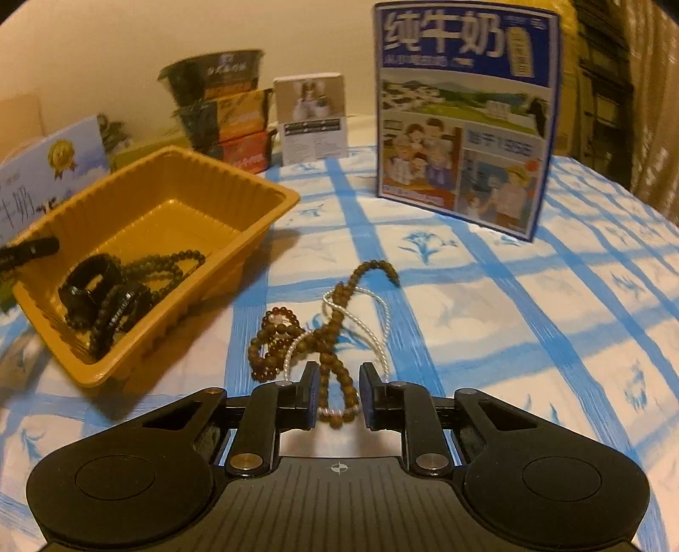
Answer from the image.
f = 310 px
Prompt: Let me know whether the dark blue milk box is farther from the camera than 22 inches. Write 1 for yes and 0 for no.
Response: 0

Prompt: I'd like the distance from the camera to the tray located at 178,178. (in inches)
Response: approximately 13.7 inches

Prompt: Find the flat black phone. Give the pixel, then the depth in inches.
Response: I don't see the flat black phone anywhere in the frame.

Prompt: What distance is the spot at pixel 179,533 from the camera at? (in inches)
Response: approximately 1.4 inches

